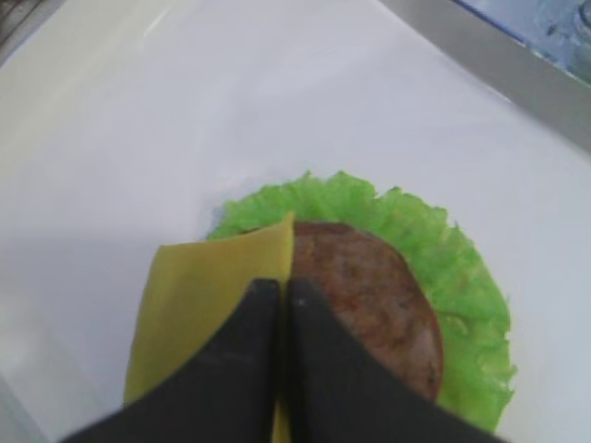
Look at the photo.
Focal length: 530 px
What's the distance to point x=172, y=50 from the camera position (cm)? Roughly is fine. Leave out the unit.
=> 25
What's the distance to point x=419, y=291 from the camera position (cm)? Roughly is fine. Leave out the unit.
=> 17
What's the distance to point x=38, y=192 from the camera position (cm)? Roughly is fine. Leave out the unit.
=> 25
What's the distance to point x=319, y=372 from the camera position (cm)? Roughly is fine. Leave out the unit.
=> 8
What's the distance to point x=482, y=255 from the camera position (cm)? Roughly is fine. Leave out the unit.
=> 20
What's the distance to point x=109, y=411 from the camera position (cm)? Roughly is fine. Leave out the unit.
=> 22
